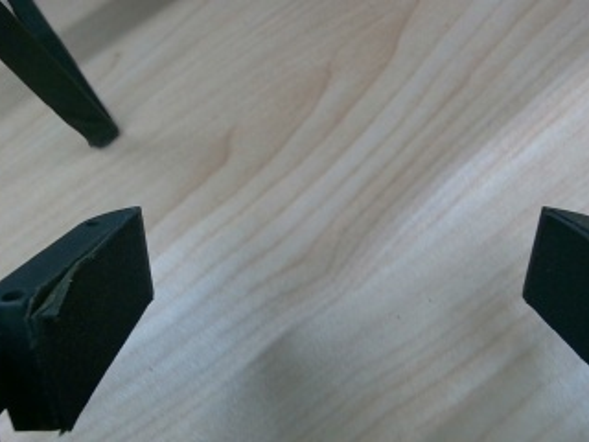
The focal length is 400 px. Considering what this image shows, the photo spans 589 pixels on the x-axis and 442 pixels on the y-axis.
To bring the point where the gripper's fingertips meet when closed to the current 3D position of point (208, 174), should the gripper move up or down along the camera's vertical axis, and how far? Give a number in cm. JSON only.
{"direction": "up", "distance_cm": 2.9}

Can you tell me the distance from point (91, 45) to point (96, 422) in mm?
229

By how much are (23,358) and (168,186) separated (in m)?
0.140

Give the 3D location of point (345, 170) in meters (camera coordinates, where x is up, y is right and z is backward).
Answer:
(0.022, 0.022, -0.176)

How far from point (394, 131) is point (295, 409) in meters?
0.121

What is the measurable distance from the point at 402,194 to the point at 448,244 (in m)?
0.028

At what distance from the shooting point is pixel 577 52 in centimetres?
17.1

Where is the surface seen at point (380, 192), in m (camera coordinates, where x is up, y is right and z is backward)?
(0.012, 0.036, -0.167)

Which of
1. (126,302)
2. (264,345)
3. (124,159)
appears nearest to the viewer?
(126,302)

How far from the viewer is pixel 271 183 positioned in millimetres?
182

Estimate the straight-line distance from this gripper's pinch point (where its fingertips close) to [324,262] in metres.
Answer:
0.049

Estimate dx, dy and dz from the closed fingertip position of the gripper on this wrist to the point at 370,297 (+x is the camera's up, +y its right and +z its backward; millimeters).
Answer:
(-22, 16, -38)

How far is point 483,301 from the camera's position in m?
0.140

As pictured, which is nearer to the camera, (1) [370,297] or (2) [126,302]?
(2) [126,302]

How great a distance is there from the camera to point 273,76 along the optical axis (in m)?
0.210

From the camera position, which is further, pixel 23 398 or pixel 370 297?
pixel 370 297

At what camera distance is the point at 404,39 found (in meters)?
0.199

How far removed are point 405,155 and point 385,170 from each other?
11mm

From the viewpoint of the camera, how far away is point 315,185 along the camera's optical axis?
0.176 metres

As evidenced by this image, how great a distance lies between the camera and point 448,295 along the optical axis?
0.144 metres

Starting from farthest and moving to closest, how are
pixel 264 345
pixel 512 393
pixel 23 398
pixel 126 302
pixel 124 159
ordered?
pixel 124 159 > pixel 264 345 > pixel 512 393 > pixel 126 302 > pixel 23 398

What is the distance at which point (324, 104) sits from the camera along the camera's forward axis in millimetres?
194

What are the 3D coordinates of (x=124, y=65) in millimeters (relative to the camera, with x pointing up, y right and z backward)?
(95, -103, -243)

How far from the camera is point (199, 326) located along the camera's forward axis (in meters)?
0.161

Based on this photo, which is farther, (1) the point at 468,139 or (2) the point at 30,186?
(2) the point at 30,186

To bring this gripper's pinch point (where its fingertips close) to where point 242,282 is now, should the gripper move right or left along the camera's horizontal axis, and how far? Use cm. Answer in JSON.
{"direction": "left", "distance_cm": 3.4}

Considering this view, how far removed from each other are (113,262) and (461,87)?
164mm
